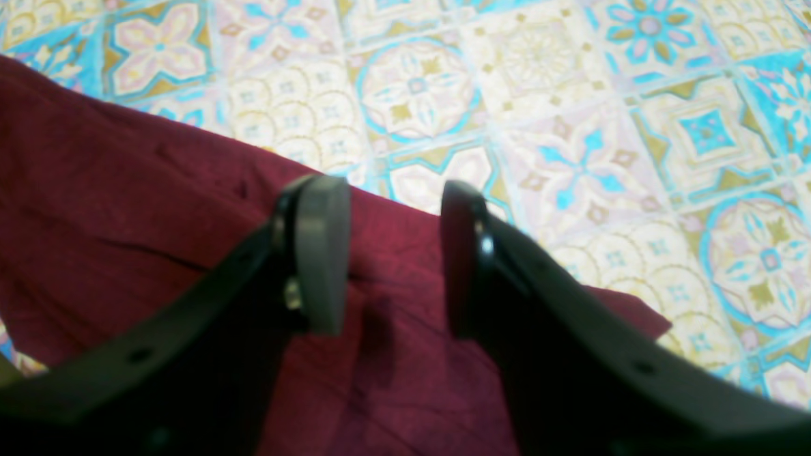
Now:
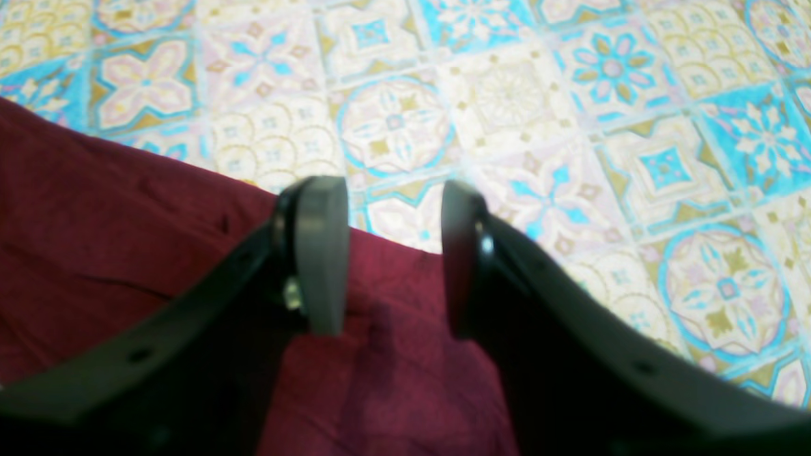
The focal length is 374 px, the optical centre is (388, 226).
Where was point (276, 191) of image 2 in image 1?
[294, 158]
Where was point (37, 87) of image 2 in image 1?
[50, 54]
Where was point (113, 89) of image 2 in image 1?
[127, 54]
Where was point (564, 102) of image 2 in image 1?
[598, 62]
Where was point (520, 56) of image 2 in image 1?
[549, 14]
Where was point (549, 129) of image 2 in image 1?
[581, 92]
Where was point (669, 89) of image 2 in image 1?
[710, 48]
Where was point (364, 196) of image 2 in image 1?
[386, 163]
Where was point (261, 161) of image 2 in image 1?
[279, 127]
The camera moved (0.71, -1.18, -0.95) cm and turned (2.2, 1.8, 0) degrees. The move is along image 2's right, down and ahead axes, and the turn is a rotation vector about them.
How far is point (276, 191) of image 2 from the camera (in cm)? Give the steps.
Match in image 1: (294, 158)
Lens distortion: small
Without the rotation = (294, 158) rotated by (-2.2, -1.8, 0) degrees = (282, 172)
Disparity in y = 172 - 191 = -19 px
Pixels from centre = 172 - 226 = -54 px
Depth = (focal length * move down - pixels from centre * move ahead) / disparity = (374 * (-1.18) - (-54) * (-0.95)) / (-19) = (-441.32 - 51.3) / (-19) = -492.62 / (-19) = 25.9 cm
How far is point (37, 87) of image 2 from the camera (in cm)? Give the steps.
Match in image 1: (50, 54)
Lens distortion: small
Without the rotation = (50, 54) rotated by (-2.2, -1.8, 0) degrees = (34, 66)
Disparity in y = 66 - 87 = -21 px
Pixels from centre = 66 - 226 = -160 px
Depth = (focal length * move down - pixels from centre * move ahead) / disparity = (374 * (-1.18) - (-160) * (-0.95)) / (-21) = (-441.32 - 152) / (-21) = -593.32 / (-21) = 28.3 cm
